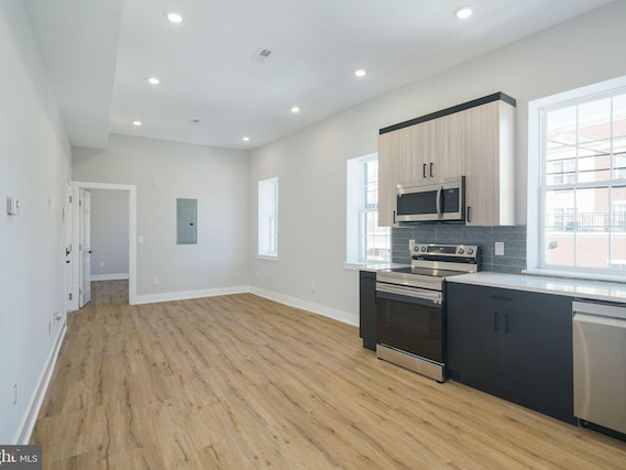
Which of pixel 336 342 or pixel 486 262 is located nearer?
pixel 486 262

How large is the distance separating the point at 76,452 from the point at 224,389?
3.51 feet

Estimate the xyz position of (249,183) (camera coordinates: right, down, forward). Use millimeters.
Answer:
(-1311, -1063, 7581)

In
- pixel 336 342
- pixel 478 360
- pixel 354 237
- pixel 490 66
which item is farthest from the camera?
pixel 354 237

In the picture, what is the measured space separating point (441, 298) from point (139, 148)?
5.75m

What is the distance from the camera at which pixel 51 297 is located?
3627 mm

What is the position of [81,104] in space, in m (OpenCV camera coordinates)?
(-2.58, -1.46, 4.14)

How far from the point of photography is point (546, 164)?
3.17 m

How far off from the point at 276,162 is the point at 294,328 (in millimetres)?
3164

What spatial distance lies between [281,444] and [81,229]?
5.56m

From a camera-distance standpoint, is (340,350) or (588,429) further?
(340,350)

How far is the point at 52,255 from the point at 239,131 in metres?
3.39

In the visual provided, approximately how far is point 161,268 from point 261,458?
525 centimetres

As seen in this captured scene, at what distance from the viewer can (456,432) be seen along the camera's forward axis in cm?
232

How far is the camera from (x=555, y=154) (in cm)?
312

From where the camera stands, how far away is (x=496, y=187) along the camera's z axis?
3.01 metres

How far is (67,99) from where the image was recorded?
3996mm

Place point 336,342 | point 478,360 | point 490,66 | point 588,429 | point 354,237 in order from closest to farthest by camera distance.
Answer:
point 588,429 < point 478,360 < point 490,66 < point 336,342 < point 354,237

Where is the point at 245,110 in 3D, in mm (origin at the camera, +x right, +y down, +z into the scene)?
(-923, -1712, 5076)

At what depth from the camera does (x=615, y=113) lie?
2791 mm

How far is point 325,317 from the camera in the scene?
5.32 m

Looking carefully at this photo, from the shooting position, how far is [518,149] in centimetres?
317
